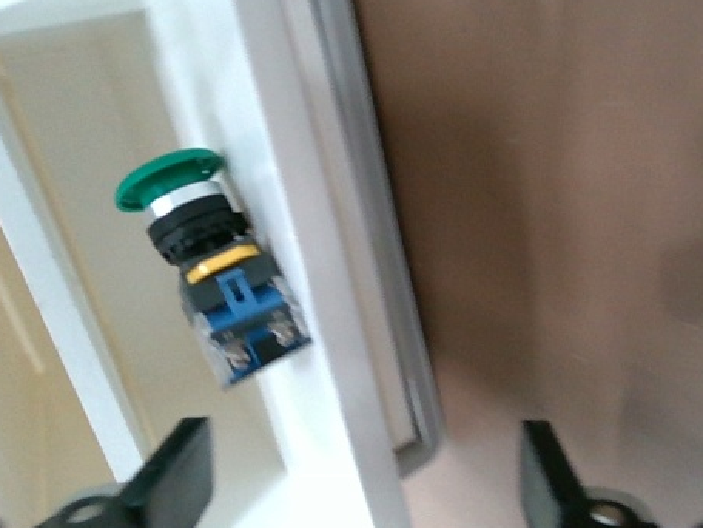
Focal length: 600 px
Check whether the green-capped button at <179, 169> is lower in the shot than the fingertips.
no
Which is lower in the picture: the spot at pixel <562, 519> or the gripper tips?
the spot at pixel <562, 519>
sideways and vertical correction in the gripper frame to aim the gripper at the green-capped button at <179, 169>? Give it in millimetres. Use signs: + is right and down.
(-68, -81)
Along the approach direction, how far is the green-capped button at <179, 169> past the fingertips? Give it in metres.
0.053
